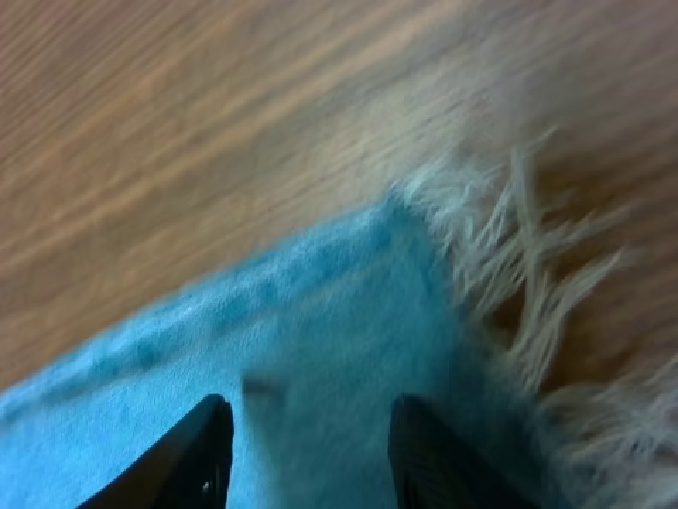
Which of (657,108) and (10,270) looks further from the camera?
(10,270)

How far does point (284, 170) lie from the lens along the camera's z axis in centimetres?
10.4

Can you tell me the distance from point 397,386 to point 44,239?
0.109 m

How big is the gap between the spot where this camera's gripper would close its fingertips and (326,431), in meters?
0.014

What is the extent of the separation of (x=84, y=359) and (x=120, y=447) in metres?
0.027

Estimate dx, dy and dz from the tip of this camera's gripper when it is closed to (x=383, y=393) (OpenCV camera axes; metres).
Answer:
(0.016, -0.004, 0.007)

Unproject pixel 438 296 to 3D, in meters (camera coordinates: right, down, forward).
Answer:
(0.020, 0.009, 0.096)

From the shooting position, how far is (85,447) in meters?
0.132

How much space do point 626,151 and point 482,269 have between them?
0.032 m

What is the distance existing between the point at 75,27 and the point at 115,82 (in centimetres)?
2.0

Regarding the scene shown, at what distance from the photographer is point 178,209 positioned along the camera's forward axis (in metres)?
0.114

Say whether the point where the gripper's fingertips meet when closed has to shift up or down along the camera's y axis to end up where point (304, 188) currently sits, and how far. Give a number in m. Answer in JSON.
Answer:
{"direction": "up", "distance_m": 0.049}

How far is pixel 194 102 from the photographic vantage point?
109mm

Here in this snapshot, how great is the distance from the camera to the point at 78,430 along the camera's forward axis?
13.3 centimetres

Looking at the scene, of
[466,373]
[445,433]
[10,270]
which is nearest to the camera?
[445,433]

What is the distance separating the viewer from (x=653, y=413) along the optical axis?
0.286 ft

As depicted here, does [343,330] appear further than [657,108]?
Yes

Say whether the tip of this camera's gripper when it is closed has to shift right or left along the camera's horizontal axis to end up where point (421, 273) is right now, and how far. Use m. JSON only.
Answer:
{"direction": "right", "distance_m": 0.023}

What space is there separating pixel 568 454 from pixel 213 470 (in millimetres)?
68

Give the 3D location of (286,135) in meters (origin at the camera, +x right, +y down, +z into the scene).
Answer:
(-0.012, -0.027, 0.103)

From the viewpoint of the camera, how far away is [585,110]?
0.085 m

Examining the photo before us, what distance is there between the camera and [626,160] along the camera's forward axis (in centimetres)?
8.4

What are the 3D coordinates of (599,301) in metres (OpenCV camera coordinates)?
(0.048, 0.009, 0.088)

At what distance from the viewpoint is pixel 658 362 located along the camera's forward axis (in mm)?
86

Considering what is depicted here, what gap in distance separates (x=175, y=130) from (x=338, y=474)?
0.092 m

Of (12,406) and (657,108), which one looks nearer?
(657,108)

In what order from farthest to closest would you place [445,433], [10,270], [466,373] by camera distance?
[10,270]
[466,373]
[445,433]
